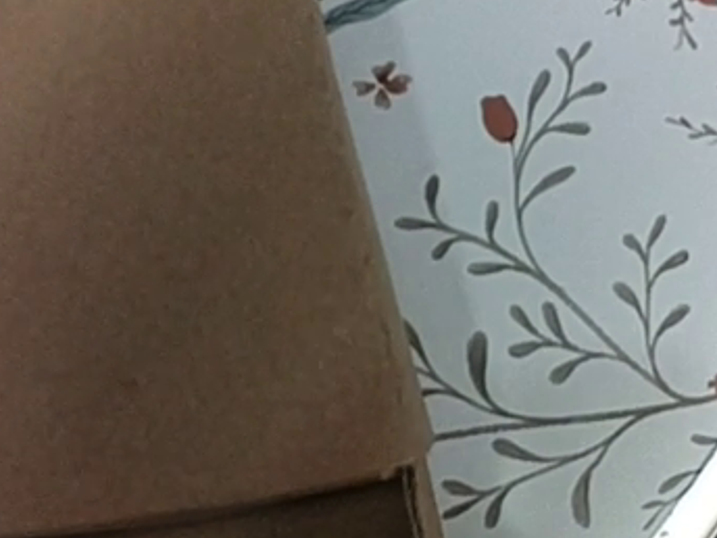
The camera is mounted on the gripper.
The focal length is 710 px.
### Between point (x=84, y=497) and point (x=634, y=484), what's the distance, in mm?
around 100 mm

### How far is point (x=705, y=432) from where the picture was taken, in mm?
around 128 mm

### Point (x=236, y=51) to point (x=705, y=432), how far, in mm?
around 113 mm

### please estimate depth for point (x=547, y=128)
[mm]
around 143 mm

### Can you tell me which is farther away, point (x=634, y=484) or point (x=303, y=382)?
point (x=634, y=484)

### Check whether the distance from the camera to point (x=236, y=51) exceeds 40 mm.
yes

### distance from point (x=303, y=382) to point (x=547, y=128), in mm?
around 80 mm

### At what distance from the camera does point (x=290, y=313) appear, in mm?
around 97 mm

